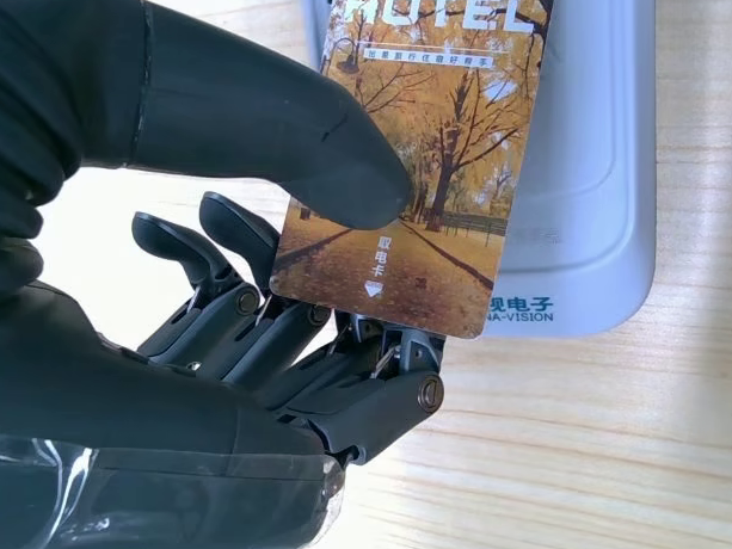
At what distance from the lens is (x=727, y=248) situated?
141 millimetres

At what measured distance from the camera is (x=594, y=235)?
12.5cm

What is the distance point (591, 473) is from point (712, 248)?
82 mm

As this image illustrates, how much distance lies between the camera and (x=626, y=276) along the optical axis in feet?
0.405

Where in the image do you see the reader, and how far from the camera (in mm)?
[598,168], 121 mm

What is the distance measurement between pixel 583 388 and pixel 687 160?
0.250 ft

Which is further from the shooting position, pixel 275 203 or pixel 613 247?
pixel 275 203

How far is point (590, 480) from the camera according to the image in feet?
0.550

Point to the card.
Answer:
(428, 146)

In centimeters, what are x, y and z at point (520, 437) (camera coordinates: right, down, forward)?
(5.4, 5.7, 17.5)

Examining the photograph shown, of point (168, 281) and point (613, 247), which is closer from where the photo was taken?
point (613, 247)

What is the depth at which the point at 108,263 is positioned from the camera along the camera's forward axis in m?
0.240

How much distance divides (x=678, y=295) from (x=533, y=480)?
8.0 centimetres

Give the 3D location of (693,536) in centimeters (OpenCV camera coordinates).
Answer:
(10.6, 8.5, 15.7)

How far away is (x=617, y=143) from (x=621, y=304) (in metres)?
0.040

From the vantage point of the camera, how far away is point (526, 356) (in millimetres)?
169

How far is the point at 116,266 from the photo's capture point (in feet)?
0.780

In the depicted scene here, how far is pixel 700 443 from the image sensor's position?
0.152m

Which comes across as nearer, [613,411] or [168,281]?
[613,411]
